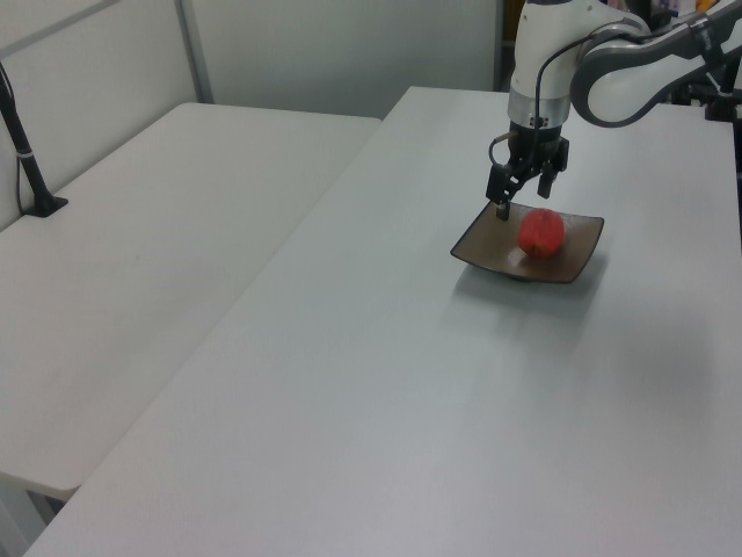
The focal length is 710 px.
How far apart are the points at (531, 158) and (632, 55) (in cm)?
23.5
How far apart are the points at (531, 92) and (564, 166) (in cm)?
20.3
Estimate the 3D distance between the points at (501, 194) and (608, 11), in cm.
29.0
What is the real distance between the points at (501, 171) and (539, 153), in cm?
6.0
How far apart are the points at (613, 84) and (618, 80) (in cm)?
0.6
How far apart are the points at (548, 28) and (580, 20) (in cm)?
4.2
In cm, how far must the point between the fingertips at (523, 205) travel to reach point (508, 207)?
5.6
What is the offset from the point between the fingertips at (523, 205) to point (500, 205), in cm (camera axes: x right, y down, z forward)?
-4.5, 0.4, -4.0
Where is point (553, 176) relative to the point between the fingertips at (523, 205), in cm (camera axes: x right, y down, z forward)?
4.4, -4.4, -1.8
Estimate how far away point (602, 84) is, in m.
0.845
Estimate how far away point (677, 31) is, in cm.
81.6
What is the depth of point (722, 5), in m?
0.794
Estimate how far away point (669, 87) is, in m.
0.842
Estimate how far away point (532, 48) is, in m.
0.924
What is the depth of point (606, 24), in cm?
90.5
